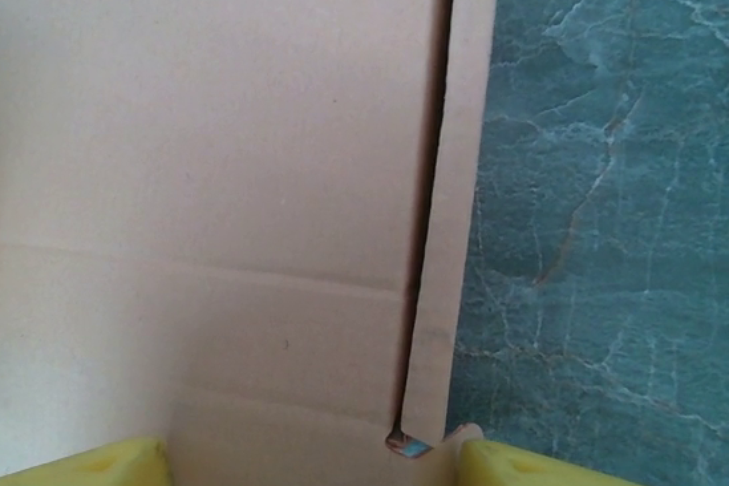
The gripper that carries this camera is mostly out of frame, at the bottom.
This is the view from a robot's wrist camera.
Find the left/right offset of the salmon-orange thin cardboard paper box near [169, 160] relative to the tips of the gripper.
left by 2.4cm
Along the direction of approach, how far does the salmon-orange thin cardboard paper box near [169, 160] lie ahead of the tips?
1.9cm
